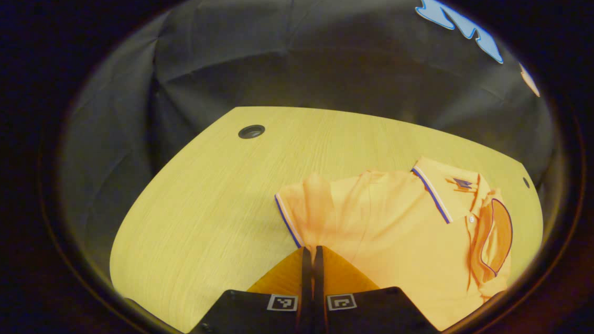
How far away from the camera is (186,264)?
4.94 inches

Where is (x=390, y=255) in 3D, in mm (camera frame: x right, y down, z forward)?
(94, 102, 129)

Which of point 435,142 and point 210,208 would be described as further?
point 435,142

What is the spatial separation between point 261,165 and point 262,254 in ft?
0.482

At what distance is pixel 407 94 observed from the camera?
0.298 metres

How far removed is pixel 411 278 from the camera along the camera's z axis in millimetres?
102

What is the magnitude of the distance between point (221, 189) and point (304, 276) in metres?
0.171

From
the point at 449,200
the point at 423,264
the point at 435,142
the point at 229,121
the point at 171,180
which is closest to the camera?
the point at 423,264

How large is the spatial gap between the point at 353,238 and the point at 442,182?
6.79 inches

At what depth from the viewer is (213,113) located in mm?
489

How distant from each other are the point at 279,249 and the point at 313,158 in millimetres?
159

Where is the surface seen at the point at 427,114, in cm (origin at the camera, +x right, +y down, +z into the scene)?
(32.4, -15.8, 31.1)

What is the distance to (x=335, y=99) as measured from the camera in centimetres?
37.1

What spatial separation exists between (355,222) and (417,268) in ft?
0.317

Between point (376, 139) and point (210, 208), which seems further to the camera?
point (376, 139)

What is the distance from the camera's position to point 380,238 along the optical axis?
145mm

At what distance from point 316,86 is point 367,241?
376mm

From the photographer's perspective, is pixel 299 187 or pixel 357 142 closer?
pixel 299 187

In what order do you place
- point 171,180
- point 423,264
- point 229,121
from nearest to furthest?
point 423,264
point 171,180
point 229,121

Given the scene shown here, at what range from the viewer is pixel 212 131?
0.347 meters

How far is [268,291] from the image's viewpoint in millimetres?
69

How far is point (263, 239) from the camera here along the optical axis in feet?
0.504

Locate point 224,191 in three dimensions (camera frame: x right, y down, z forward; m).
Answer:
(-0.099, 0.037, 0.210)
